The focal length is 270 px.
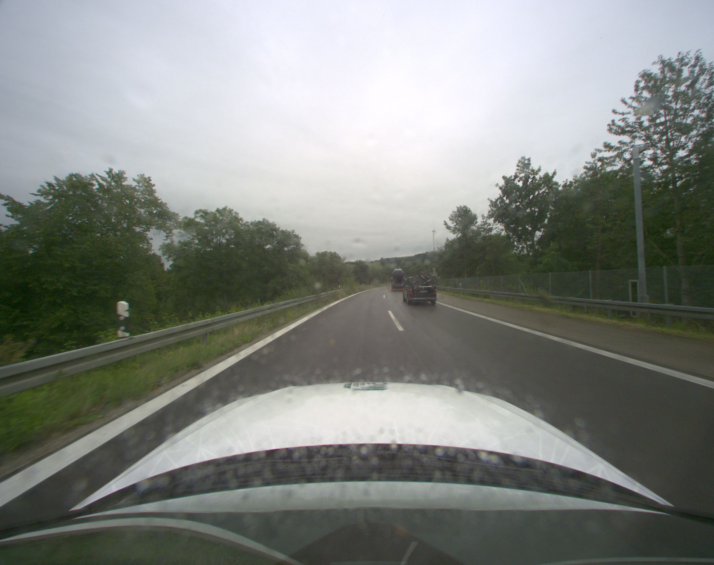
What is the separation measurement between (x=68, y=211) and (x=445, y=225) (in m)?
37.2

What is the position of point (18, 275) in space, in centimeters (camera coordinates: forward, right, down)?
(1292, -1660, -28)

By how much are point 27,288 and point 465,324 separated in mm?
21793

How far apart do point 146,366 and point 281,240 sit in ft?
119

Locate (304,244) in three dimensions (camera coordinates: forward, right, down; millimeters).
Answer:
(40410, -8749, -5513)

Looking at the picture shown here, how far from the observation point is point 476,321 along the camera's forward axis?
393 inches

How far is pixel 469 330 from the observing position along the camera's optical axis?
820 cm

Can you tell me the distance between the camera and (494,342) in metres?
6.45

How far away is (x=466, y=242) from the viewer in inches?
1406

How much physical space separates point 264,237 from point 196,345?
34.1m

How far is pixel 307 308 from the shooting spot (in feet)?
46.8

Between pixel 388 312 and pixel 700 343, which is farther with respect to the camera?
pixel 388 312

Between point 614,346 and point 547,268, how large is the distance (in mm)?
15554

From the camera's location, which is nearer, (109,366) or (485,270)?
(109,366)

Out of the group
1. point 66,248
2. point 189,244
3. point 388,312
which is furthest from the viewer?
point 189,244

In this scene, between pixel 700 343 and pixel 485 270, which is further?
pixel 485 270

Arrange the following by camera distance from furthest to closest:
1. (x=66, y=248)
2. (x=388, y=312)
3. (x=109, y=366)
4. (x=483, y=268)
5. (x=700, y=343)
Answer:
(x=483, y=268) → (x=66, y=248) → (x=388, y=312) → (x=700, y=343) → (x=109, y=366)

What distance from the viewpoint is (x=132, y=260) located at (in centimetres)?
1628

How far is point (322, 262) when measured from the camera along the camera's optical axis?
6273 cm

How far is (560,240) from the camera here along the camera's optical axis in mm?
20618

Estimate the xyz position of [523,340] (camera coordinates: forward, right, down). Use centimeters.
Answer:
(671, 407, 147)

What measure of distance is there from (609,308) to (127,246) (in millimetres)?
23726

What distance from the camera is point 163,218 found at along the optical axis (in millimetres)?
19822
